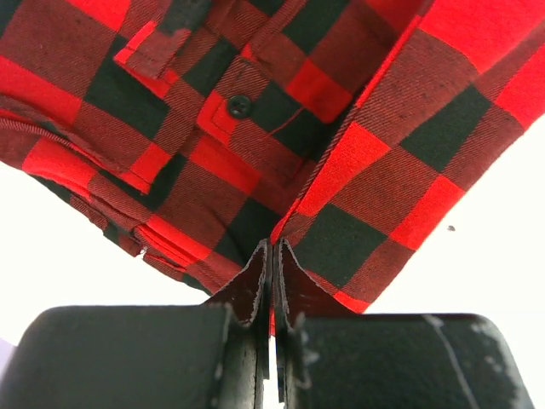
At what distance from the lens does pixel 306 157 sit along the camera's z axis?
18.1 cm

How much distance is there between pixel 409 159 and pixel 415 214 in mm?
31

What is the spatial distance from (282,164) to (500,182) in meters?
0.121

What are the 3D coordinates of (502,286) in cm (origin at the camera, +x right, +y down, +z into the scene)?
(13.9, 5.0, 20.3)

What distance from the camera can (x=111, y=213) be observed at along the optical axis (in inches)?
7.87

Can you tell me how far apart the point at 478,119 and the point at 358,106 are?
7.4 cm

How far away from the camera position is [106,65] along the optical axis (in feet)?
0.545

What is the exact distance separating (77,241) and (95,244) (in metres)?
0.013

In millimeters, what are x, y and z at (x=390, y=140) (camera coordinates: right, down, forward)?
(46, -27, 135)

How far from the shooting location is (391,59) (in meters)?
0.126

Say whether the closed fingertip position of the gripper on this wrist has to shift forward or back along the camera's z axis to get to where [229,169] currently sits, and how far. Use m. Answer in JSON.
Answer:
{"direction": "forward", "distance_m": 0.037}

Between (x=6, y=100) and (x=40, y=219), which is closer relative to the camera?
(x=6, y=100)

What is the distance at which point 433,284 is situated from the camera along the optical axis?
0.676 feet

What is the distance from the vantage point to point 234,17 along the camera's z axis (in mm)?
161

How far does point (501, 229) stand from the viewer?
0.627ft

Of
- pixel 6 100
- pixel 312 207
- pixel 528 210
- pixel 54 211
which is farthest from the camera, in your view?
pixel 54 211

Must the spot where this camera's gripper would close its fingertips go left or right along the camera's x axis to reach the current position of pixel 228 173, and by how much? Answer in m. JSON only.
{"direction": "left", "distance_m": 0.026}

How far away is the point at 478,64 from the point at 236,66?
10.5cm

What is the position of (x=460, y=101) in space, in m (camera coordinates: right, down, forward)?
(0.087, -0.049, 0.157)

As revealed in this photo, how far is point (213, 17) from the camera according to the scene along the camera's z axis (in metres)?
0.161

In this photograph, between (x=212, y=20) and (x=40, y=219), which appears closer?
(x=212, y=20)

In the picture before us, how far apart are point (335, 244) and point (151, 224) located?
4.14 inches

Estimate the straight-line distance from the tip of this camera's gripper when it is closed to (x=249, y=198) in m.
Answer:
0.049

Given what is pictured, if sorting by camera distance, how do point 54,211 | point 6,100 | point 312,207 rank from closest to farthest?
point 312,207
point 6,100
point 54,211

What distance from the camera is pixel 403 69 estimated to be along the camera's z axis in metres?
0.126

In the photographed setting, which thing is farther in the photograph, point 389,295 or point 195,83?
point 389,295

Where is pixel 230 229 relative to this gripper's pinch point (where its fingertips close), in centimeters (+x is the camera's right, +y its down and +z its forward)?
(-2.6, -0.5, 4.6)
